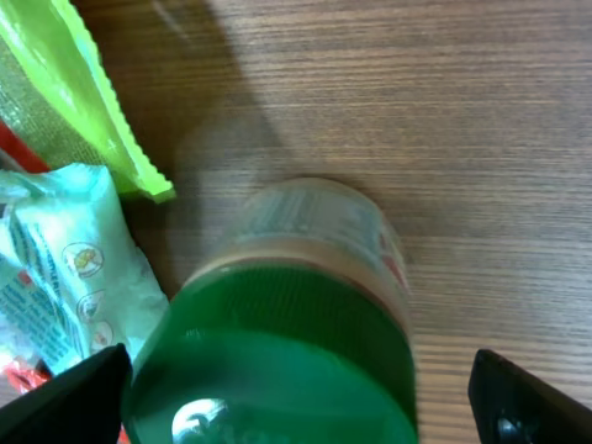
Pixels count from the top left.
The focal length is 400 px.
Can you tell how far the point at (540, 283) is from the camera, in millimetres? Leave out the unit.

149

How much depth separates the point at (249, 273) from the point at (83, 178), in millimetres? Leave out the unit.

44

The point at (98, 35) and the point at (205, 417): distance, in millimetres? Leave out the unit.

131

